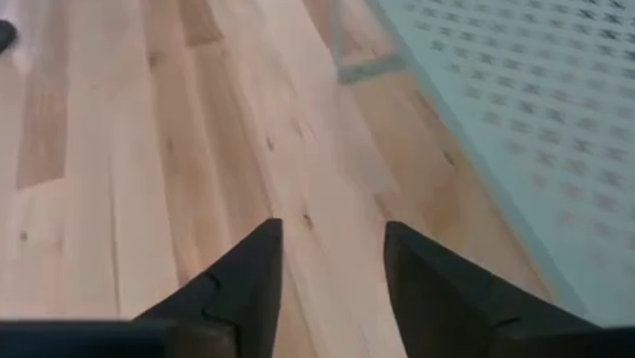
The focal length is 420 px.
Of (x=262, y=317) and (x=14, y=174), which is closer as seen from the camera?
(x=262, y=317)

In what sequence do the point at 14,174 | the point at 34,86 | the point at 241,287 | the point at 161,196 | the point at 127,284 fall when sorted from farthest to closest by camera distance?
the point at 34,86 > the point at 14,174 > the point at 161,196 > the point at 127,284 > the point at 241,287

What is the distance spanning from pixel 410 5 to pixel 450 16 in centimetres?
2.1

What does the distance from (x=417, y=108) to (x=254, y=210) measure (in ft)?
0.519

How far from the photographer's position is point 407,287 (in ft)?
0.292

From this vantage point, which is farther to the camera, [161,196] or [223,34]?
[223,34]

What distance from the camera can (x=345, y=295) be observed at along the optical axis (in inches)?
10.99

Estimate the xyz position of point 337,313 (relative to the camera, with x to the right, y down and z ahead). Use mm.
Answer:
(12, 86, 274)

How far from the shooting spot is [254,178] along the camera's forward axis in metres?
0.332

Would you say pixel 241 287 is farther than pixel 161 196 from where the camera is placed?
No

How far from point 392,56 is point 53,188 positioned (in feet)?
1.044

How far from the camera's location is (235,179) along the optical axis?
13.13 inches

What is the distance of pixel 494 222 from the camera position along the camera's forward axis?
0.296 m

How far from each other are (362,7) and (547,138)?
0.306 metres

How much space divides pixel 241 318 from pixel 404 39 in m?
0.174

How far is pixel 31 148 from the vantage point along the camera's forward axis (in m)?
0.371

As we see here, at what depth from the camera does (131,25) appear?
1.480ft

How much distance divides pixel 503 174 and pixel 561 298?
0.152 ft

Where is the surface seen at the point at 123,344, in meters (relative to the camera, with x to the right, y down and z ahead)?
(-0.016, 0.013, 0.033)

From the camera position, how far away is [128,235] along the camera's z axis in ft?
1.036

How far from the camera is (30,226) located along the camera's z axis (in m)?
0.328

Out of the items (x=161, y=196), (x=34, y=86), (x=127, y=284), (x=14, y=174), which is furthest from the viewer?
(x=34, y=86)

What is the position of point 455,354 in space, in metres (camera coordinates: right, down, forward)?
(0.022, 0.028, 0.070)
